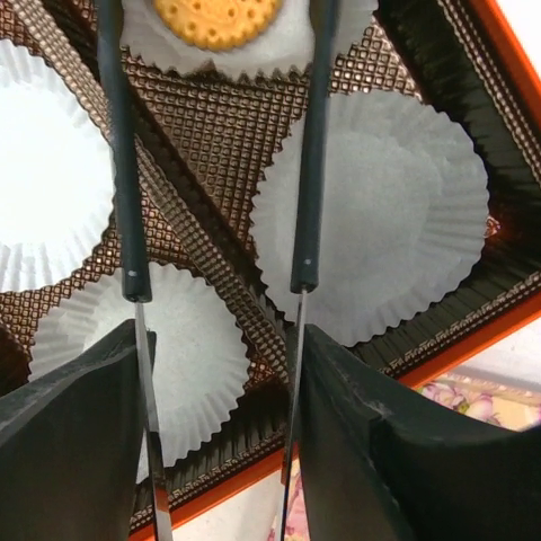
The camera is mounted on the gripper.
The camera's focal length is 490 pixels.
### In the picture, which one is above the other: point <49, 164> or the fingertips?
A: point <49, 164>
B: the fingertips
A

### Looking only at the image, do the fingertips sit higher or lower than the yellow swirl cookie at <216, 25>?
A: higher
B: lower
B

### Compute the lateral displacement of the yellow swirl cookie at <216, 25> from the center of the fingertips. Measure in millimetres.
left 1 millimetre

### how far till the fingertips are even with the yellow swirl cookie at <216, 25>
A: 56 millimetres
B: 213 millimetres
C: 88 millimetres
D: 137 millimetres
C

